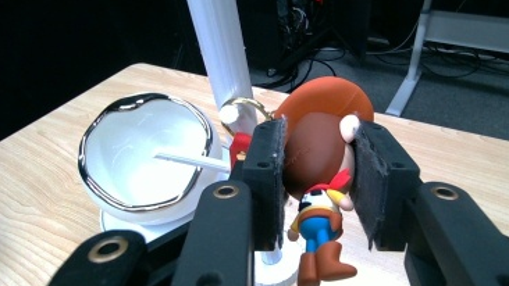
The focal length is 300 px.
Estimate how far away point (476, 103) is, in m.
1.449
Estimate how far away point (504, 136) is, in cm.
126.7
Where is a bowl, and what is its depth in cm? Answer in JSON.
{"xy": [145, 188], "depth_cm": 33.3}
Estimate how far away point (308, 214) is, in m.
0.084
